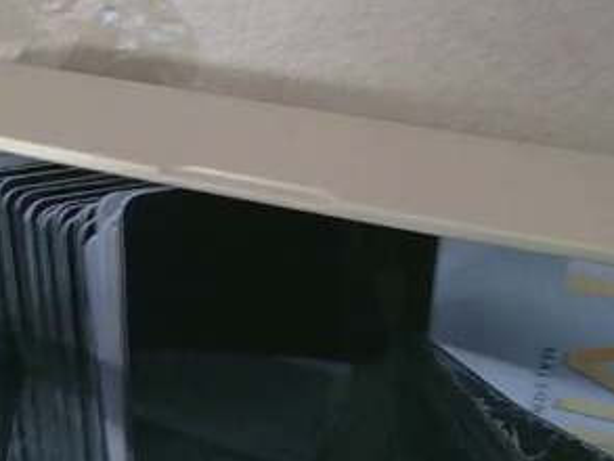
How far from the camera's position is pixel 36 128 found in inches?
5.00

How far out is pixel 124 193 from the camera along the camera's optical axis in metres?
0.123

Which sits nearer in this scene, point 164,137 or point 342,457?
point 164,137

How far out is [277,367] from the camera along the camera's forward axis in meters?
0.143

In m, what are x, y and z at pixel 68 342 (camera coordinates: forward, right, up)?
(0.133, -0.036, -0.017)

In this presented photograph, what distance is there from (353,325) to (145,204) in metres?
0.042

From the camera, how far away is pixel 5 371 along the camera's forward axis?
136mm

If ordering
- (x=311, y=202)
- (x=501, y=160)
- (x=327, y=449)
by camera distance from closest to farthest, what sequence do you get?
(x=311, y=202), (x=501, y=160), (x=327, y=449)

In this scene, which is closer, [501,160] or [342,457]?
[501,160]

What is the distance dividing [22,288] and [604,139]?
0.095 meters

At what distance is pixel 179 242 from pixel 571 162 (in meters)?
0.059

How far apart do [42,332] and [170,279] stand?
0.073 ft

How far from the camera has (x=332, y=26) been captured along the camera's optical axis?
0.153 meters

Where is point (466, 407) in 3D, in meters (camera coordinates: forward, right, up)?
(0.110, 0.019, -0.021)

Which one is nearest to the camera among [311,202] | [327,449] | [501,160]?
[311,202]

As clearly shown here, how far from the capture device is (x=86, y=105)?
14.1cm

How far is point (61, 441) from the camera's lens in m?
0.142

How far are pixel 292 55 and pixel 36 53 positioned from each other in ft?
0.172

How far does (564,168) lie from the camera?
0.132 metres

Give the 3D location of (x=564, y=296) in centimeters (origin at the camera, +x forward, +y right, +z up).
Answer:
(14.8, 4.1, -1.1)

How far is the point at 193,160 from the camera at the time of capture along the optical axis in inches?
4.68

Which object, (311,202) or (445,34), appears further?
(445,34)

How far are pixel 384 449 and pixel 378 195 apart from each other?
0.064m
